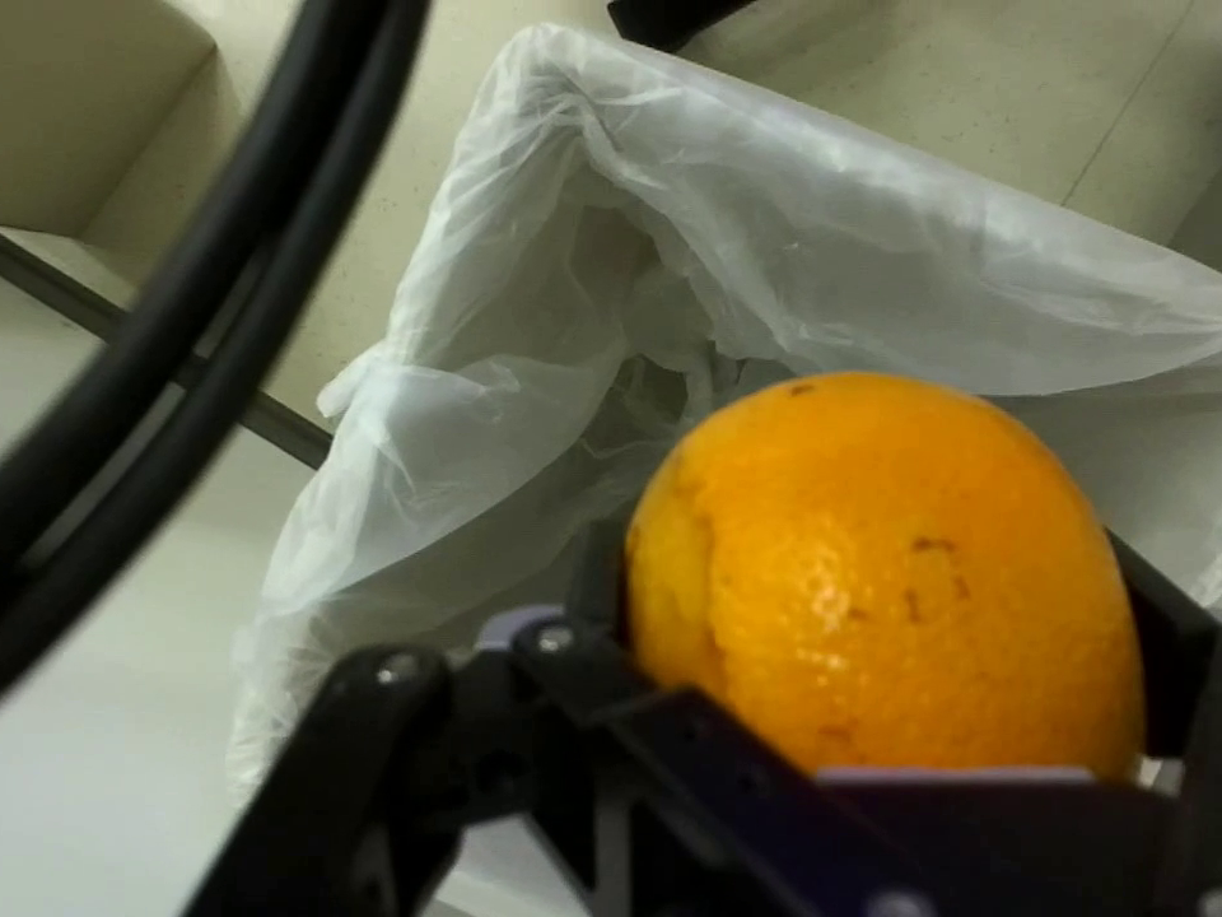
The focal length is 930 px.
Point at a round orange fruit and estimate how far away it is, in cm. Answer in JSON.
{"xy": [877, 596], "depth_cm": 11.5}
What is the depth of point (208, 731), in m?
0.535
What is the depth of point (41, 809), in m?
0.423
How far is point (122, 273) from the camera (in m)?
1.169
